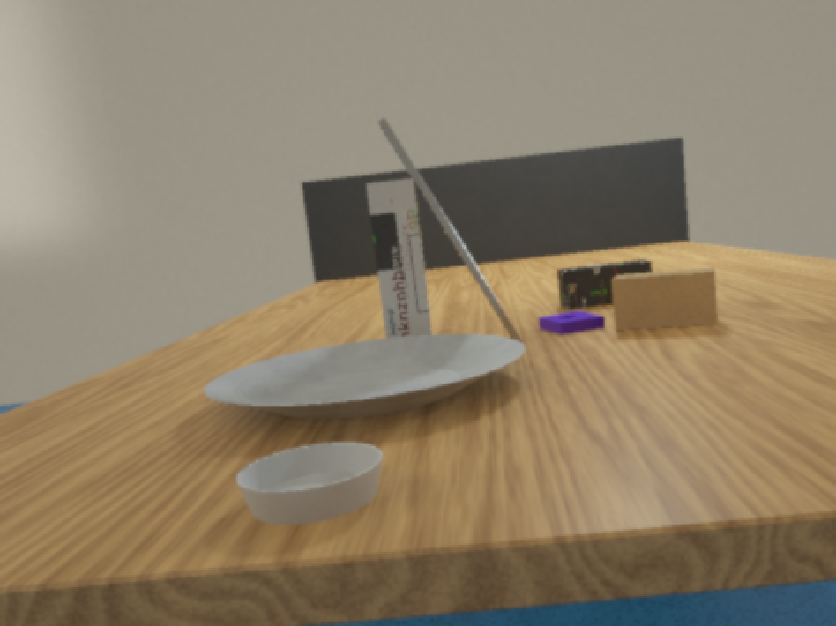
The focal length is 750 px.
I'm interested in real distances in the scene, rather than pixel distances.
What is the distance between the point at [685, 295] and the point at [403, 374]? Approximately 297 mm
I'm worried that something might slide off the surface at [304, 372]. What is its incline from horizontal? Approximately 20 degrees
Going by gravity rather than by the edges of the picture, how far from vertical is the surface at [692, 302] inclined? Approximately 0 degrees
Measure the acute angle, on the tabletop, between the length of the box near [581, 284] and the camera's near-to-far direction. Approximately 88 degrees
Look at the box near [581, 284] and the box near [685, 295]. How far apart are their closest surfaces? Approximately 162 mm
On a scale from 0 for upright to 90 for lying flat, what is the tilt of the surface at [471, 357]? Approximately 68 degrees
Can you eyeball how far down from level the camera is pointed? Approximately 7 degrees
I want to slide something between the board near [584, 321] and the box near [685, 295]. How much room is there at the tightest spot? Approximately 14 mm
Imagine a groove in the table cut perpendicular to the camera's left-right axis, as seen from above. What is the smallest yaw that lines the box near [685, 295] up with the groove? Approximately 67 degrees
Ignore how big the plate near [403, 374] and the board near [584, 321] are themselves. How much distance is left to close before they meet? Approximately 127 mm
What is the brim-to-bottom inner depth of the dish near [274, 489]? Approximately 15 mm
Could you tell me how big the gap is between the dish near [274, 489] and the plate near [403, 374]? Approximately 73 mm
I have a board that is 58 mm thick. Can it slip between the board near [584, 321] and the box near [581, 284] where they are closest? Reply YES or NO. YES
